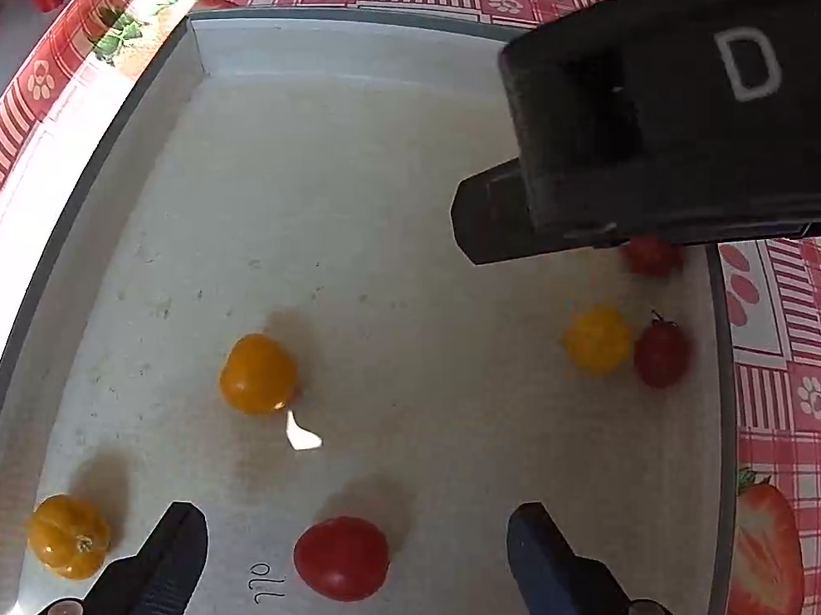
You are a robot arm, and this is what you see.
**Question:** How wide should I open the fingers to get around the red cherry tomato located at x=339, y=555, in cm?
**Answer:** Approx. 2.4 centimetres.

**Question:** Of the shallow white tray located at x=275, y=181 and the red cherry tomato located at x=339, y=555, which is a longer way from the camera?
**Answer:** The shallow white tray.

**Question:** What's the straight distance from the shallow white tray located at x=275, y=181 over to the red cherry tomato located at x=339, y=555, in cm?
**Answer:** Approx. 13.2 centimetres.

